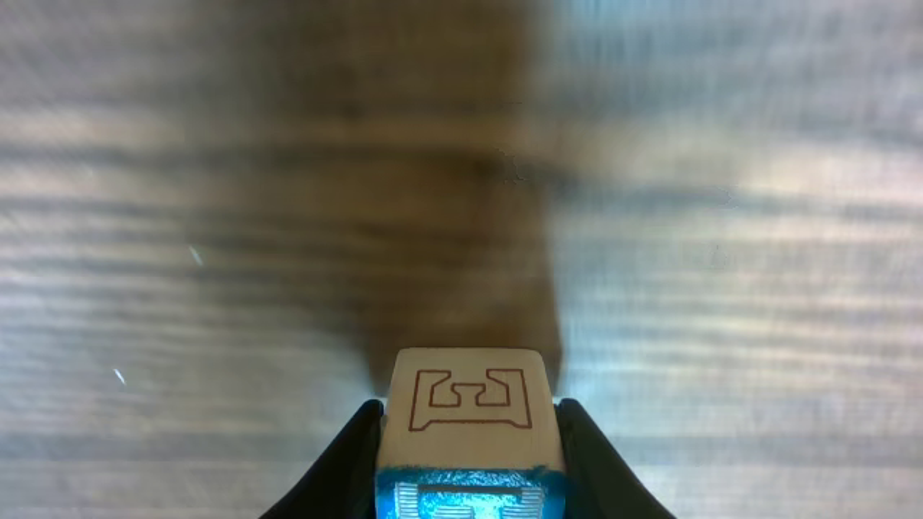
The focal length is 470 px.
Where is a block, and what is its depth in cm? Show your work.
Position in the image: (469, 451)
Opposite edges: (382, 433), (557, 433)
Size in pixels = 557 - 382 = 175 px
Physical size ≈ 2.9 cm
Depth = focal length × physical size / size in pixels = 470 × 2.9 / 175 = 7.8 cm
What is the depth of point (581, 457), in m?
0.07
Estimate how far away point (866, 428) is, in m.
0.11
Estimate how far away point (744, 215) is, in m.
0.08
